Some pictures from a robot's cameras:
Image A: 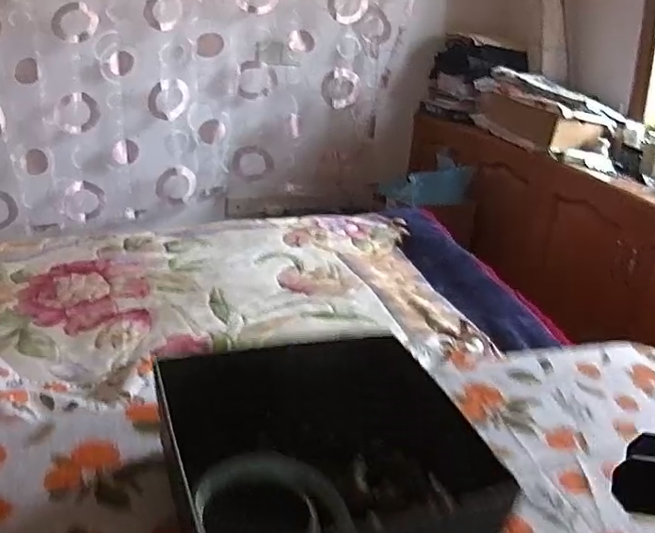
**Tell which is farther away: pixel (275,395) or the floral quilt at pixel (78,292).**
The floral quilt at pixel (78,292)

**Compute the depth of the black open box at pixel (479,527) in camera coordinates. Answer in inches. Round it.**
Approx. 8 in

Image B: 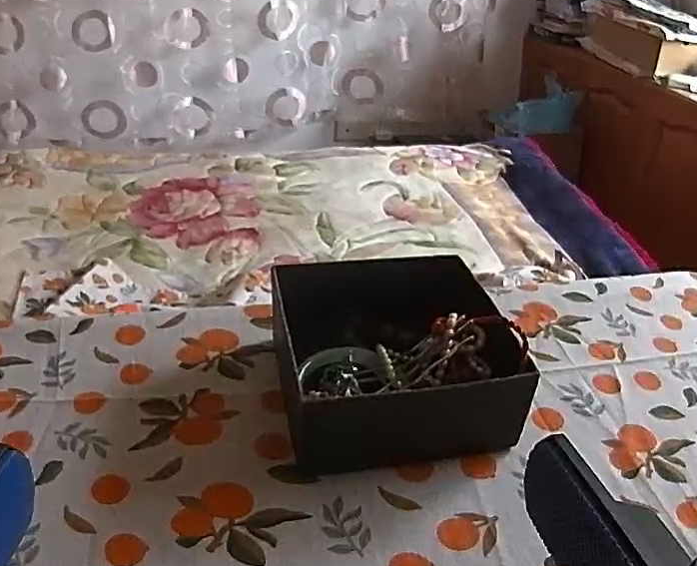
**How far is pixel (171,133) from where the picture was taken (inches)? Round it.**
Approx. 83 in

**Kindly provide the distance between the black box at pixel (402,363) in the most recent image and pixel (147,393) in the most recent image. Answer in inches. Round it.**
Approx. 6 in

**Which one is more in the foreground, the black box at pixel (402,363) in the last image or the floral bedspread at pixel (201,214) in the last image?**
The black box

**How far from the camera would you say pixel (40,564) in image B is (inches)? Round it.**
Approx. 10 in

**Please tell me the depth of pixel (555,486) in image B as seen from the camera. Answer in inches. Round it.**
Approx. 4 in

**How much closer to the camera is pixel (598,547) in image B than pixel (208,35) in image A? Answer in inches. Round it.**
72 in

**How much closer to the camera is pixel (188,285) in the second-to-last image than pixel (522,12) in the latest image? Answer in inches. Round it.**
43 in

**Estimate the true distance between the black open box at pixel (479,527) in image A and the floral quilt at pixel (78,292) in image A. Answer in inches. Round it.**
Approx. 39 in

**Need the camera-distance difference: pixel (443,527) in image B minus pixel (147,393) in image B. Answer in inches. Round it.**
Approx. -3 in

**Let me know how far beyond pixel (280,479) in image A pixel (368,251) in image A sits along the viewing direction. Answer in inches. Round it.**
Approx. 43 in

